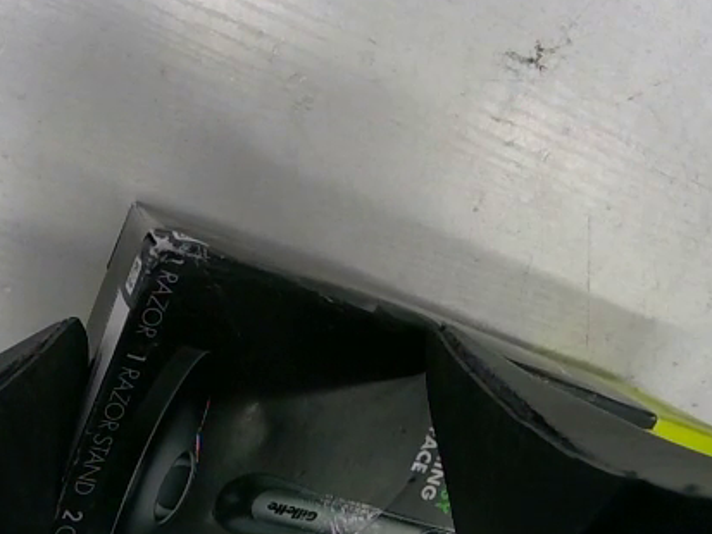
Guess how far the point at (57, 195) is from the lens. Answer: Roughly 16.3 centimetres
Distance of the point at (483, 502) from the lens? Answer: Roughly 11.1 centimetres
From where this photo was taken, how far away is the point at (147, 157)? Answer: Roughly 16.7 centimetres
From this vantage point, how far off is the point at (404, 240)? Answer: Roughly 20.1 centimetres
